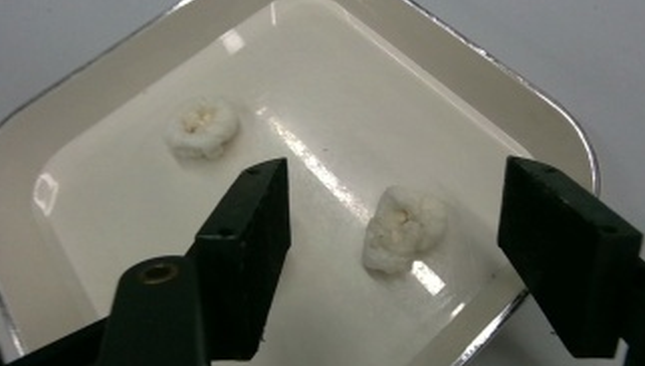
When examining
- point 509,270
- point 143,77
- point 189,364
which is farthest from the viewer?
point 143,77

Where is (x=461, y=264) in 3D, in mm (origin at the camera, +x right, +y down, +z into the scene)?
(39, 23, 121)

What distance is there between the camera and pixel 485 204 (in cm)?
12.6

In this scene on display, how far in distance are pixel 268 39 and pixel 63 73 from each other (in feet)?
0.285

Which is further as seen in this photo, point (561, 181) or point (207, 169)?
point (207, 169)

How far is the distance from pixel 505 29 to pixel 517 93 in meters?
0.044

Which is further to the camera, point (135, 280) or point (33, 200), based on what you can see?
point (33, 200)

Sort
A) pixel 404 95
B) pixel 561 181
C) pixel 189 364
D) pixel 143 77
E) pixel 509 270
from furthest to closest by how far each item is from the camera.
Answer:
pixel 143 77 > pixel 404 95 > pixel 509 270 > pixel 561 181 > pixel 189 364

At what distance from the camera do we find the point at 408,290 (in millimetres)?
121

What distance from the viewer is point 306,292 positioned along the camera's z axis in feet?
0.414

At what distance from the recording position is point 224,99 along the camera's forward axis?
0.493 feet

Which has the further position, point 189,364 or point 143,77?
point 143,77

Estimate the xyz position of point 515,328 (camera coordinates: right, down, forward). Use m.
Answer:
(0.051, 0.039, 0.114)

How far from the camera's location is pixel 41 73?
18.8cm

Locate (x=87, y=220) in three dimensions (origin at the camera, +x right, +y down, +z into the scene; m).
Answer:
(-0.077, 0.012, 0.151)

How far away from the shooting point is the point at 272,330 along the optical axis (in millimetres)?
124

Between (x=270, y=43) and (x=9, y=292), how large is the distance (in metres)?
0.114

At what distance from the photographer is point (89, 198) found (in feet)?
0.507

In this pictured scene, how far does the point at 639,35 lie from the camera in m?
0.143

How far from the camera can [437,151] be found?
0.136 metres

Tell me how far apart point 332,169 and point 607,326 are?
0.292ft

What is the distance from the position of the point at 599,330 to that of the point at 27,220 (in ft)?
0.543

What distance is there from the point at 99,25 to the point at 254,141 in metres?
0.101
